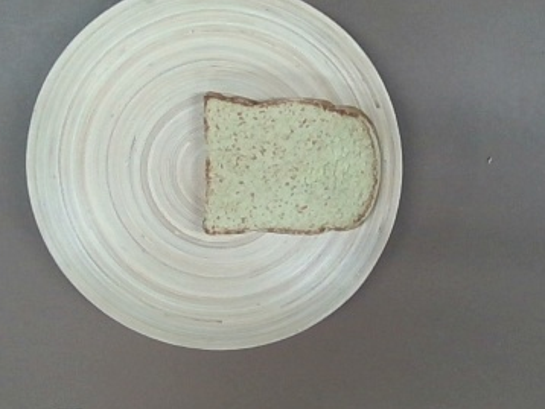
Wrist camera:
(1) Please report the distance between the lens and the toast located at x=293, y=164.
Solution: 19.1 inches.
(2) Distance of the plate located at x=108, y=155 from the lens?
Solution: 19.5 inches.
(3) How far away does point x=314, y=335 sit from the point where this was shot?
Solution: 21.9 inches.
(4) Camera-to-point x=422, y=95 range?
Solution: 20.3 inches.
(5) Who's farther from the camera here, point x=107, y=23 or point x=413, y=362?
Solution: Point x=413, y=362.
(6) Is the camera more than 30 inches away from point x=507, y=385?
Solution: Nope.
